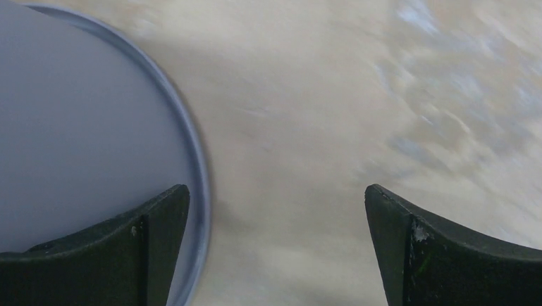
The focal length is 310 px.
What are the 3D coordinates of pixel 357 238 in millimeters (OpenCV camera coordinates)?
(48, 48, 167)

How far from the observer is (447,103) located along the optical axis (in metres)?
0.16

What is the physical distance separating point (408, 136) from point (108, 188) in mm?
169

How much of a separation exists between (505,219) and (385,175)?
0.215ft

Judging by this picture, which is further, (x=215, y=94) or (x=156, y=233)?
(x=215, y=94)

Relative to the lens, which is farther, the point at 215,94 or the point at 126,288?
the point at 215,94

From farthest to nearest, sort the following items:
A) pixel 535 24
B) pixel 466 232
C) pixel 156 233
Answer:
pixel 535 24 > pixel 156 233 > pixel 466 232

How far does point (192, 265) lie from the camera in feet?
0.60

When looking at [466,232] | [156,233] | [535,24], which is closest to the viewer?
[466,232]

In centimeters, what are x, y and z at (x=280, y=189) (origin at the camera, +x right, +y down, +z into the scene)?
(0.6, 2.1, 17.4)

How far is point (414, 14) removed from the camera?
161mm

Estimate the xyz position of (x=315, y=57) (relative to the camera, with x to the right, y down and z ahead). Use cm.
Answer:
(2.5, -5.3, 17.0)

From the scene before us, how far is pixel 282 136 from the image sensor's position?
6.83 inches

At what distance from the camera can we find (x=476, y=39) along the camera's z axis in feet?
0.51

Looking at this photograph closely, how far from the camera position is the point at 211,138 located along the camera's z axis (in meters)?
0.18

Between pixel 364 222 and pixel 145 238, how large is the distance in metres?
0.11

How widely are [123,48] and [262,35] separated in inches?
3.42

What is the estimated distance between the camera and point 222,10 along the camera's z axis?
0.18 metres

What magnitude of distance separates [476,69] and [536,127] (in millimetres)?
43

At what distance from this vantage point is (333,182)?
0.17 m

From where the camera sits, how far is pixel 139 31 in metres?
0.19

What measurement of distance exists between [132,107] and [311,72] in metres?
0.11
